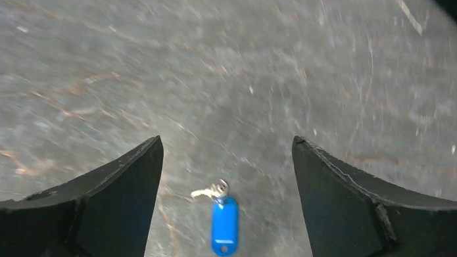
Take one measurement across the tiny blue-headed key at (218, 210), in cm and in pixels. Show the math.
Physical span ≈ 5.6 cm
Edge pixels: (209, 187), (234, 251)
Span in pixels = sqrt((234 - 209)^2 + (251 - 187)^2) = 69 px
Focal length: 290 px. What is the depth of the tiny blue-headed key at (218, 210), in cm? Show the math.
Distance = focal length * physical span / span in pixels = 290 * 5.6 / 69 = 23.5 cm
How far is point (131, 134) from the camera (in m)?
0.274
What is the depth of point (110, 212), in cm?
8.4
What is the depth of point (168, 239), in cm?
24.4
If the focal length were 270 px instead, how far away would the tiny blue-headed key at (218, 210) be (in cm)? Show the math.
Distance = focal length * physical span / span in pixels = 270 * 5.6 / 69 = 21.9 cm
